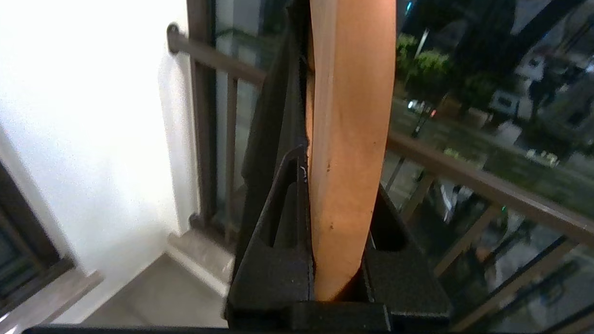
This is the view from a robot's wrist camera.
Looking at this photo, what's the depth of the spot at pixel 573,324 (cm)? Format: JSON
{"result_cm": 66.2}
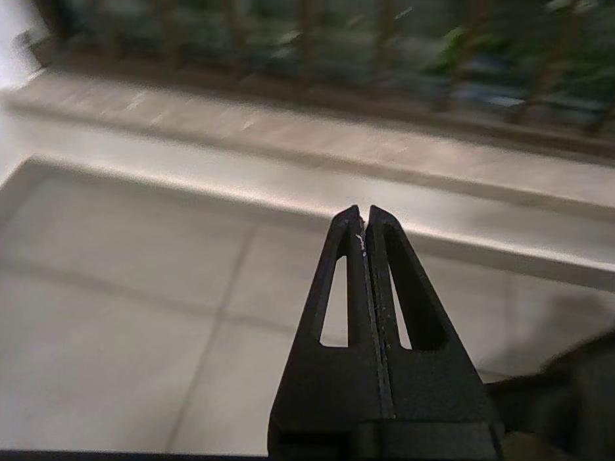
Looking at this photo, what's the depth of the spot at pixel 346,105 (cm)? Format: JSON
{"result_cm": 80.2}
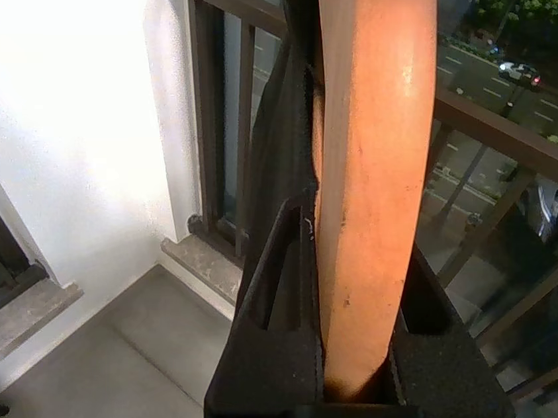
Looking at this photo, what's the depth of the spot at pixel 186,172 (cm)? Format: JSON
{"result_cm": 125.4}
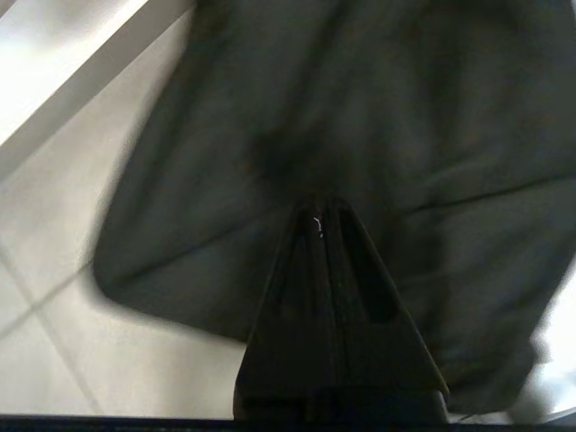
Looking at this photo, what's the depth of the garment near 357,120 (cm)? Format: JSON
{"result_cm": 26.2}
